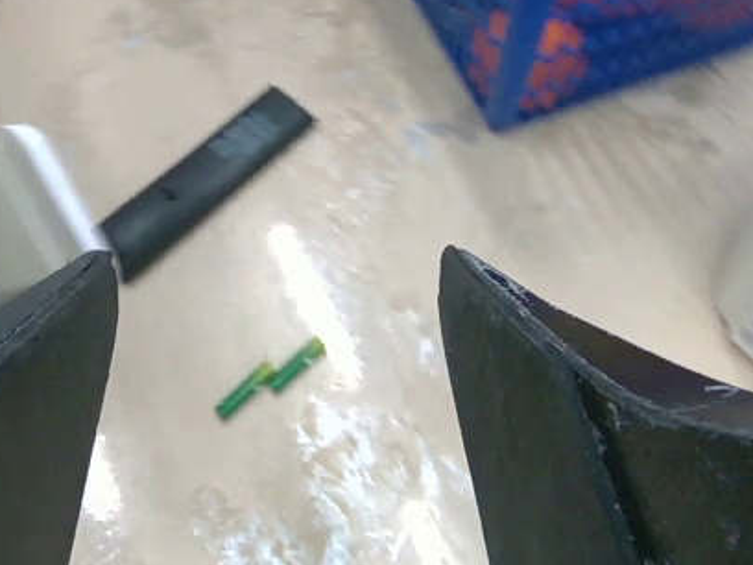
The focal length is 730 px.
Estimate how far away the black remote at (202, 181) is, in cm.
53.8
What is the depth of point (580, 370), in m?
0.08
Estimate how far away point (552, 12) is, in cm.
39.1
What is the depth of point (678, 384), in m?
0.08
